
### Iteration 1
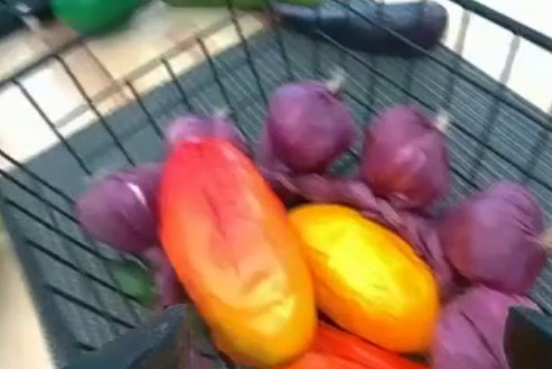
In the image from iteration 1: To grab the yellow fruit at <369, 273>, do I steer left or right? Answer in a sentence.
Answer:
To line up with the yellow fruit at <369, 273>, the gripper must shift right.

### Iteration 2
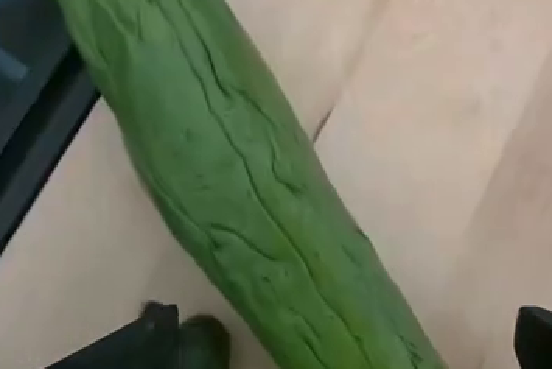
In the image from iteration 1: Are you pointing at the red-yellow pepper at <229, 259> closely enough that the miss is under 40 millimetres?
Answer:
No.
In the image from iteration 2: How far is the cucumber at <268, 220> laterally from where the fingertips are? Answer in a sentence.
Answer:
With respect to the gripper tips, the lateral displacement of the cucumber at <268, 220> is 19 millimetres to the left.
